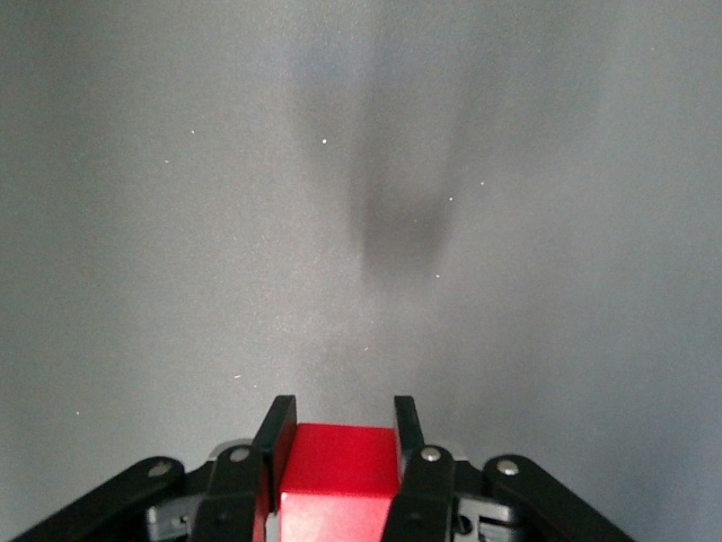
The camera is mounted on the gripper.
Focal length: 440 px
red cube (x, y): (337, 465)
